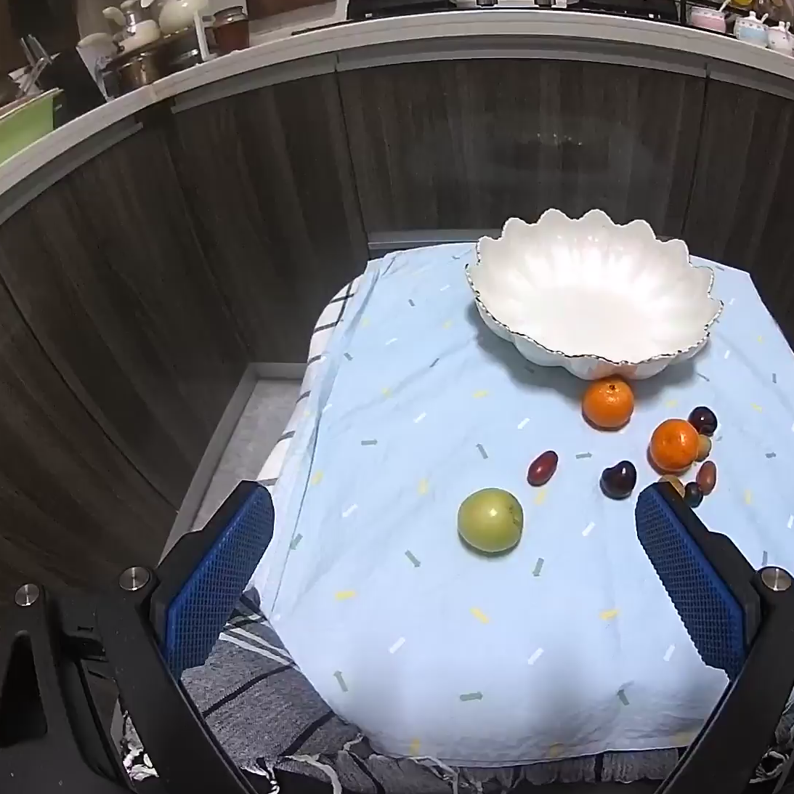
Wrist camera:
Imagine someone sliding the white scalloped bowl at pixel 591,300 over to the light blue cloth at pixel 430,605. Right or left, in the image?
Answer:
left
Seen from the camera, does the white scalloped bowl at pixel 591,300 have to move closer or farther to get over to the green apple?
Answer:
closer
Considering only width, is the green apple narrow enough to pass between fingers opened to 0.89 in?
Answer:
no
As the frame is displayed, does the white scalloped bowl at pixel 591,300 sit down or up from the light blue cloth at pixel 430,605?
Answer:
up
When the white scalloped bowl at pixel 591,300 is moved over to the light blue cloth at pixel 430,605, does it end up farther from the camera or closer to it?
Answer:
closer
